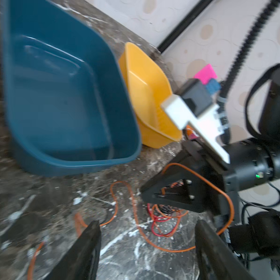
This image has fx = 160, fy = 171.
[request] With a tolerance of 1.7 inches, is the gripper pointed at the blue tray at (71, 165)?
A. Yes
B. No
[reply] B
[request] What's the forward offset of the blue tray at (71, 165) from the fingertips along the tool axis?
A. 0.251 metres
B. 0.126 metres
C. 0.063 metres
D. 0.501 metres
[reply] C
